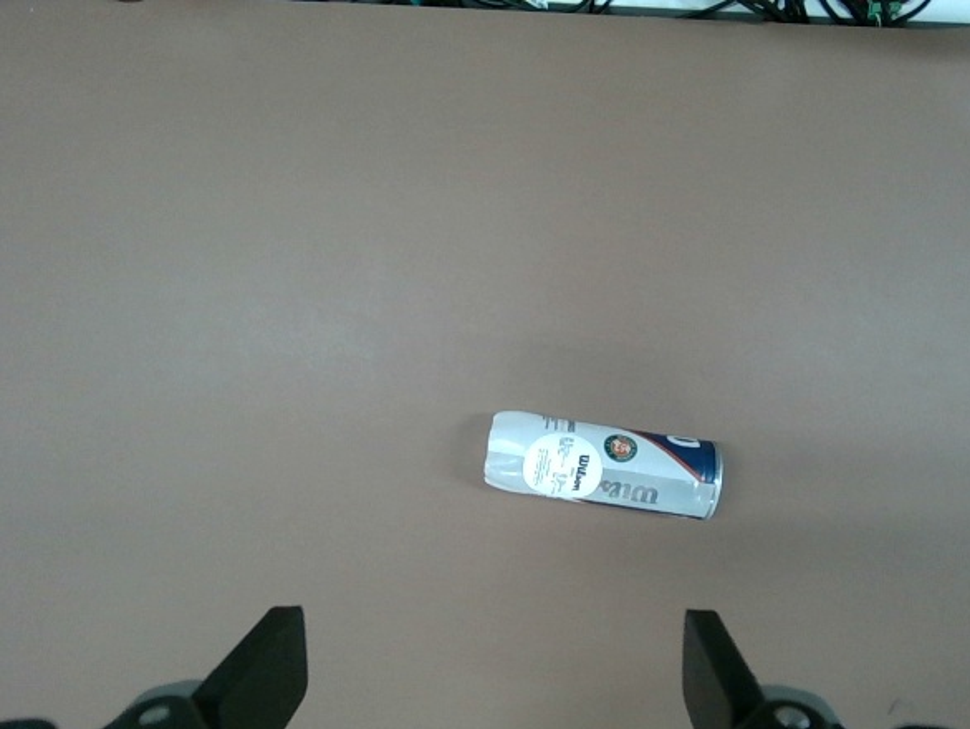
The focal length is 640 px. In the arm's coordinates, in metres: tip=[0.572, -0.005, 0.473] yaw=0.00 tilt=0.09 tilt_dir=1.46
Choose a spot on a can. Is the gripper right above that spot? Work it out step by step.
Can: pixel (538, 454)
Spot straight below the gripper: (520, 476)
Error right in the image ~ 0.017 m
Error up in the image ~ 0.020 m
Image right, in the arm's axes = (cos(yaw), sin(yaw)) = (cos(0.00), sin(0.00)) = (1.000, 0.000)
Image up, in the arm's axes = (-sin(yaw), cos(yaw)) = (0.000, 1.000)
Move = error right * image right + error up * image up = 0.017 * (1.000, 0.000) + 0.020 * (0.000, 1.000) = (0.017, 0.020) m
New position = tip + move = (0.572, -0.005) + (0.017, 0.020) = (0.589, 0.015) m
Length of the move = sqrt(0.017**2 + 0.020**2) = 0.026 m
Lined up (within 0.02 m)? 0.026 >= 0.02, so no
